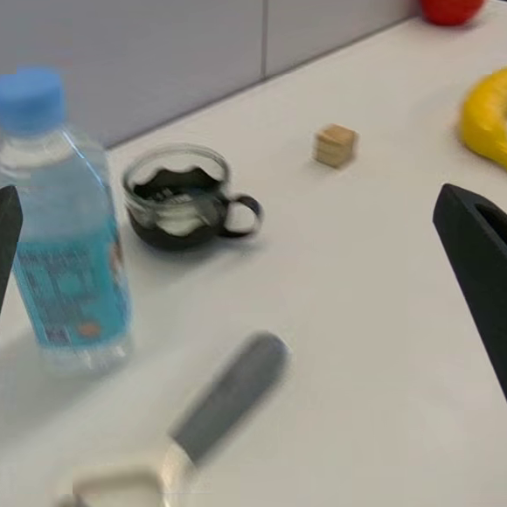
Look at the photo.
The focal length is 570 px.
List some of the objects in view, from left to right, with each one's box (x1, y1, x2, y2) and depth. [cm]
black glass cup: [122, 144, 262, 251]; 40.9 cm
small wooden cube: [314, 124, 358, 168]; 47.2 cm

